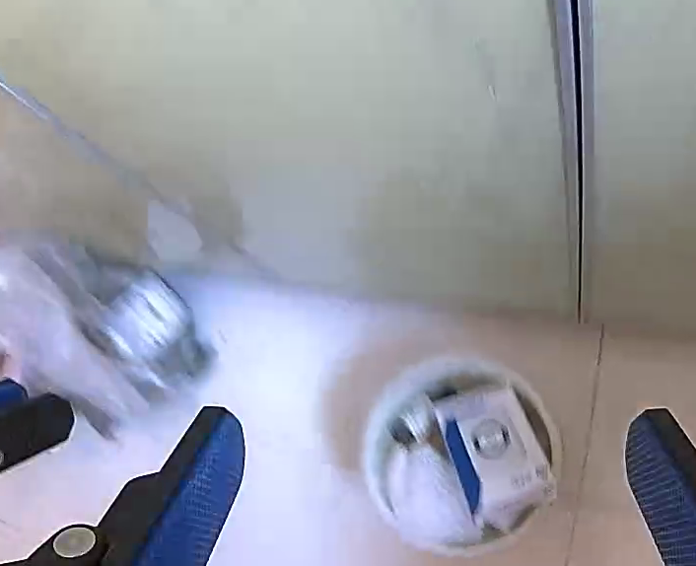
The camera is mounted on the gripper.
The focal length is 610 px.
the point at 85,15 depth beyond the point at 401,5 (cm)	2.9
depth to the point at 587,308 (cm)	41.6
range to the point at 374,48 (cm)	17.6
